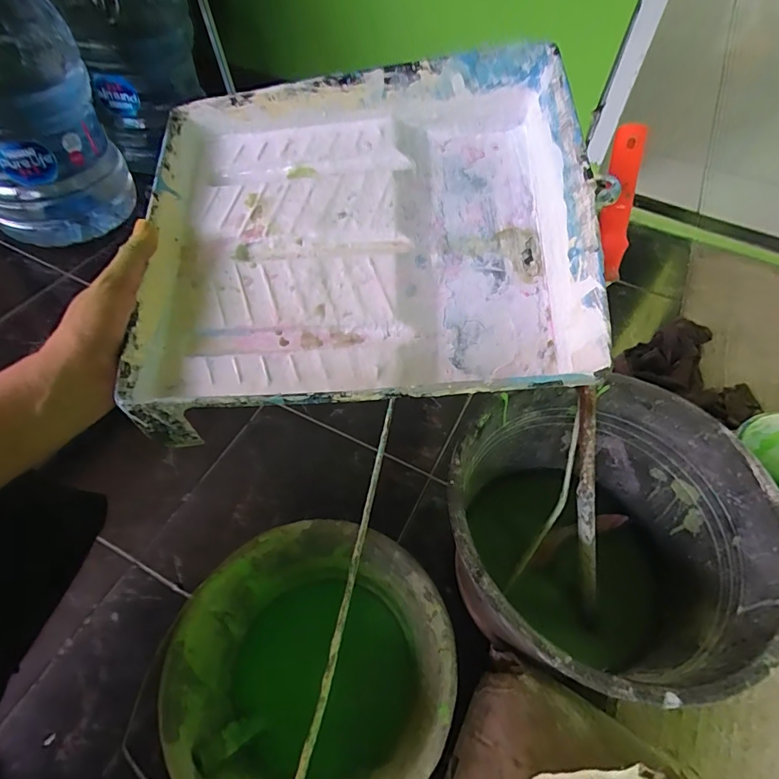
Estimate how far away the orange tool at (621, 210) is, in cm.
47.6
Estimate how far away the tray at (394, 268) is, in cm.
36.8
